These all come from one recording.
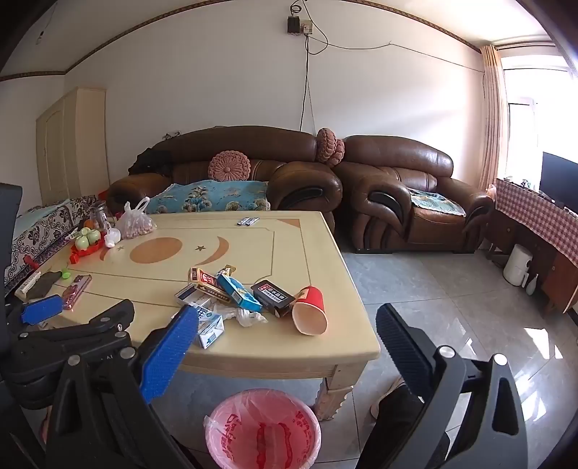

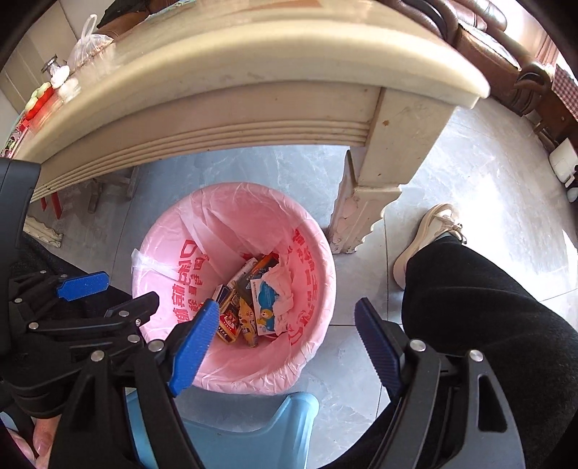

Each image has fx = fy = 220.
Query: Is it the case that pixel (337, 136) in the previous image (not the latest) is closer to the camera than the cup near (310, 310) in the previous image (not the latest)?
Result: no
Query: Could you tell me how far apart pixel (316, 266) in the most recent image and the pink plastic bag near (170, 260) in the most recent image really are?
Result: 0.7 ft
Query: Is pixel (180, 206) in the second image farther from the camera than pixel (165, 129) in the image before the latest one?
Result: no
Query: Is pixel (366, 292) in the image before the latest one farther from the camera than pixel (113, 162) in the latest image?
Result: yes
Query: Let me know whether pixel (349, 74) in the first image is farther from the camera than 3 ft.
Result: yes
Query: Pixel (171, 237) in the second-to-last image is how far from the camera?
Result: 2.6 ft
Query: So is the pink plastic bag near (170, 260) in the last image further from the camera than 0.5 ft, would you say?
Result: yes
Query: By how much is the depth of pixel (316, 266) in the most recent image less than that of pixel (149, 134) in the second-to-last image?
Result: 5.5 ft
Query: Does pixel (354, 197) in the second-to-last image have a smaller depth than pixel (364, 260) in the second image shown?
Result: no
